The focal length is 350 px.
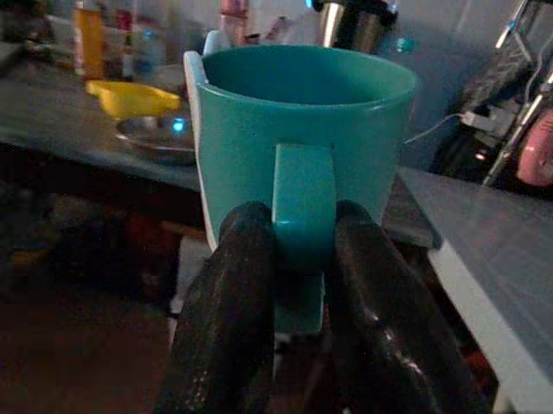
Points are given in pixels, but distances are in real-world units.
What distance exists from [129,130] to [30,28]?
0.736 metres

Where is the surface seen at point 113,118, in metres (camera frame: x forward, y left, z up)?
(0.561, 0.260, 0.134)

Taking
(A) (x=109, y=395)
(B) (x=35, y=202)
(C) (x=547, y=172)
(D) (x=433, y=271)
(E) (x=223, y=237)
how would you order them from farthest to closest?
(B) (x=35, y=202)
(A) (x=109, y=395)
(C) (x=547, y=172)
(D) (x=433, y=271)
(E) (x=223, y=237)

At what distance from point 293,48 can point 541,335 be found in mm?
305

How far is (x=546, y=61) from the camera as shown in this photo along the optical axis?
2.270 feet

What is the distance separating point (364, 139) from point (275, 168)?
2.8 centimetres

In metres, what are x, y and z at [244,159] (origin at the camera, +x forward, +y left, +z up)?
(0.102, 0.009, 0.012)

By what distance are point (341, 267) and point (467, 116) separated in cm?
84.5

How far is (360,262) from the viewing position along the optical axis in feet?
0.219

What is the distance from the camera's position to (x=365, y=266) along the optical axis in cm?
6.6

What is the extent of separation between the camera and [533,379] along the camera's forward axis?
24.8 centimetres

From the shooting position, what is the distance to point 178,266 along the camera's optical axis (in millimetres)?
1088

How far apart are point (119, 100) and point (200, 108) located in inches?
19.44

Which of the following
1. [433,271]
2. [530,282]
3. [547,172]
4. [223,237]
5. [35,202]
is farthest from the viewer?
[35,202]

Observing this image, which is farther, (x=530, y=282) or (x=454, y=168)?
(x=454, y=168)

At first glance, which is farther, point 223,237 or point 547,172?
point 547,172

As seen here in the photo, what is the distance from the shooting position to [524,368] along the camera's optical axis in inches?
10.13

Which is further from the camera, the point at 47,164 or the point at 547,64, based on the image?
the point at 547,64

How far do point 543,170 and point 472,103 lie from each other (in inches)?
10.15

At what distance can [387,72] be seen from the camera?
0.477 feet

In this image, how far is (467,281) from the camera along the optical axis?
0.358 metres

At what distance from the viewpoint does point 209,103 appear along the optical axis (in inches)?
3.96

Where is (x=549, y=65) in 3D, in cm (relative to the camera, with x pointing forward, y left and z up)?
(66.6, -52.2, 25.9)
